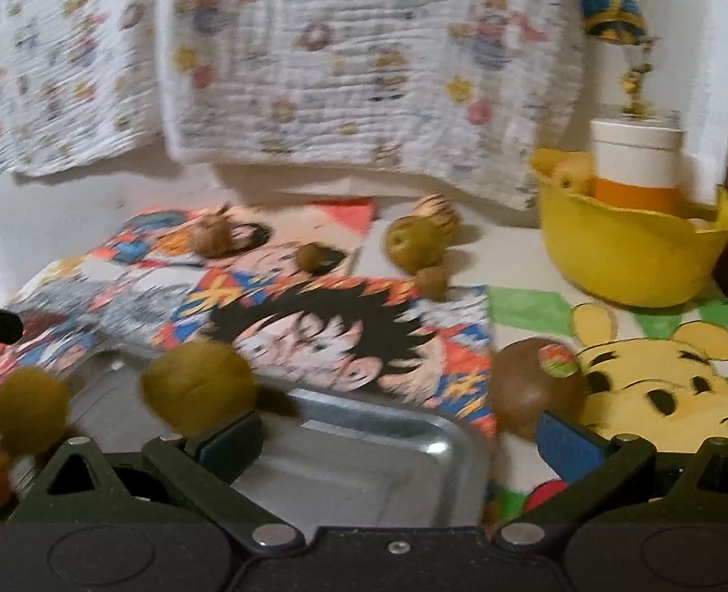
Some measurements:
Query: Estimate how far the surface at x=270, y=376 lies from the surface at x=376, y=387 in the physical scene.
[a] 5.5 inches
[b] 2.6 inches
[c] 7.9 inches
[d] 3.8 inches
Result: b
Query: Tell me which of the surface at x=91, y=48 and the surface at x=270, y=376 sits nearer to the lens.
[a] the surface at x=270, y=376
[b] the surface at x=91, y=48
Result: a
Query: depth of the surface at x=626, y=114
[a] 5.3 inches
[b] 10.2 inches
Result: b
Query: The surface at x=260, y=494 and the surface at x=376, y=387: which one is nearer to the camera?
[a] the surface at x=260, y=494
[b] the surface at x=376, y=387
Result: a
